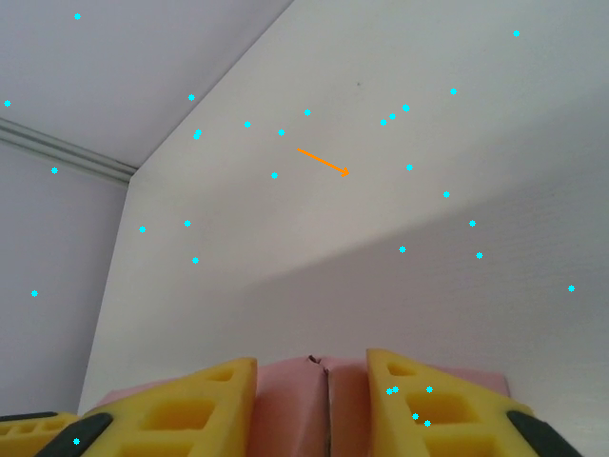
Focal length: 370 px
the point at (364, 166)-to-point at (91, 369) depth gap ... 35.1 cm.
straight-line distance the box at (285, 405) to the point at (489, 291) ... 11.3 cm.
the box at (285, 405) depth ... 8.0 cm.
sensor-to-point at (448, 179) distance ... 18.8 cm.
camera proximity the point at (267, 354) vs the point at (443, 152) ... The point at (443, 152).
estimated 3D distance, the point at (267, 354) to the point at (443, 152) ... 17.4 cm.
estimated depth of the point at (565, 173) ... 14.7 cm.
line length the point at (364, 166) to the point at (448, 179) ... 6.3 cm.
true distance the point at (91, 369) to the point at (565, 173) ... 67.7 cm.
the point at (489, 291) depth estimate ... 15.7 cm.
